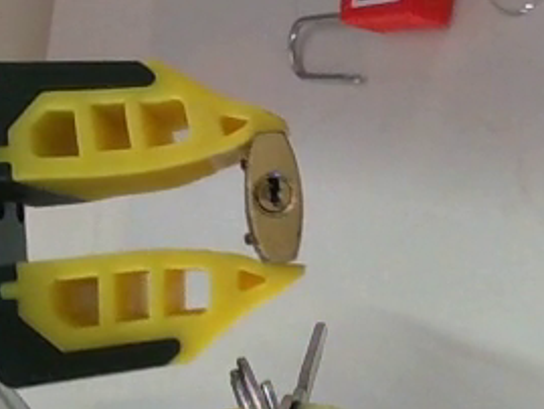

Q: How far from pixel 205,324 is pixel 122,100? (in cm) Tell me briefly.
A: Pixel 122,100 and pixel 205,324 sit about 5.3 cm from each other.
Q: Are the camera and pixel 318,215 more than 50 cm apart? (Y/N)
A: N.
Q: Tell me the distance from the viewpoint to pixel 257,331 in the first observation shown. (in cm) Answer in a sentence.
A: The range from the camera to pixel 257,331 in the first observation shown is 38.6 cm.
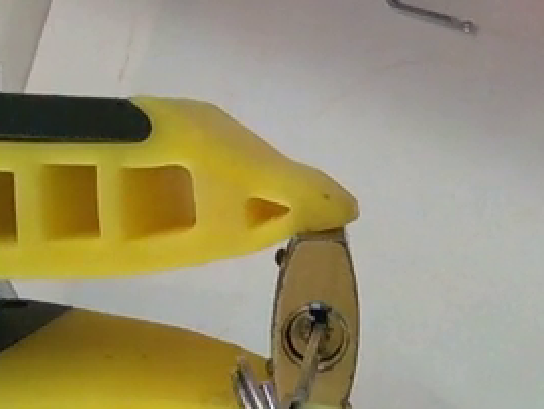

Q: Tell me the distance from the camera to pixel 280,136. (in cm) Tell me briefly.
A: The distance between the lens and pixel 280,136 is 36.7 cm.
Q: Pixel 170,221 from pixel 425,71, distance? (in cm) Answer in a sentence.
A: Taking depth into account, pixel 170,221 and pixel 425,71 are 19.9 cm apart.
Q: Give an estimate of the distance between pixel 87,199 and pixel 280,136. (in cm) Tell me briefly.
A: The distance of pixel 87,199 from pixel 280,136 is about 25.4 cm.
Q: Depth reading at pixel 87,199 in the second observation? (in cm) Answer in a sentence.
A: The camera sees pixel 87,199 in the second observation at a depth of 11.7 cm.
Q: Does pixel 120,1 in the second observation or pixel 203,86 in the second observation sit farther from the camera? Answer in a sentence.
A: From the camera's viewpoint, the farther of pixel 120,1 in the second observation and pixel 203,86 in the second observation is pixel 120,1 in the second observation.
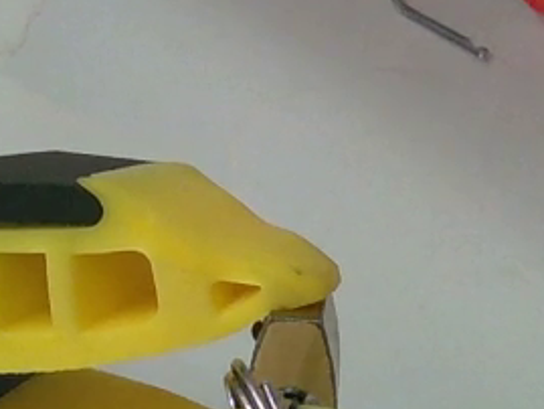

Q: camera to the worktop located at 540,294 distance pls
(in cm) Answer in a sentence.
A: Measured from the camera, the worktop located at 540,294 is 22.5 cm away.
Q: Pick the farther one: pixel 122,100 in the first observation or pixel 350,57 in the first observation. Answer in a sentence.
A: For pixel 122,100 in the first observation versus pixel 350,57 in the first observation, the deeper object is pixel 350,57 in the first observation.
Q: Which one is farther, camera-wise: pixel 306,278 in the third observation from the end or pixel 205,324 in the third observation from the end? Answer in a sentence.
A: From the camera's viewpoint, the farther of pixel 306,278 in the third observation from the end and pixel 205,324 in the third observation from the end is pixel 306,278 in the third observation from the end.
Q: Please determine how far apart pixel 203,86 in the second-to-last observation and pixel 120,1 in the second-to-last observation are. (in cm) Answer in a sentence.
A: In the real scene, pixel 203,86 in the second-to-last observation and pixel 120,1 in the second-to-last observation are separated by 16.2 cm, point to point.
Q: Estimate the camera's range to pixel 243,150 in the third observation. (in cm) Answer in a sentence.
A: The distance from the camera to pixel 243,150 in the third observation comes out to 32.1 cm.
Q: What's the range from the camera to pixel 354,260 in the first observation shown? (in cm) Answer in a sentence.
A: The distance from the camera to pixel 354,260 in the first observation shown comes out to 32.9 cm.
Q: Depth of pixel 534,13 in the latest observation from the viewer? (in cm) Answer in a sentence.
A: Seen from the camera, pixel 534,13 in the latest observation lies at a depth of 25.2 cm.
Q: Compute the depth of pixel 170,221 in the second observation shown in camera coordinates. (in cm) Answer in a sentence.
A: Pixel 170,221 in the second observation shown has a depth from the camera of 11.9 cm.
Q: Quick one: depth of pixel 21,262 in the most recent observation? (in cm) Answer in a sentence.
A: The distance between the lens and pixel 21,262 in the most recent observation is 10.7 cm.
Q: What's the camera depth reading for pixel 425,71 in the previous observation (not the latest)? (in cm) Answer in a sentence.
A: From where the picture was taken, pixel 425,71 in the previous observation (not the latest) is about 29.7 cm away.
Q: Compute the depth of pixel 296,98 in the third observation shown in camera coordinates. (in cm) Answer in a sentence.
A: The estimated depth of pixel 296,98 in the third observation shown from the camera is 31.1 cm.
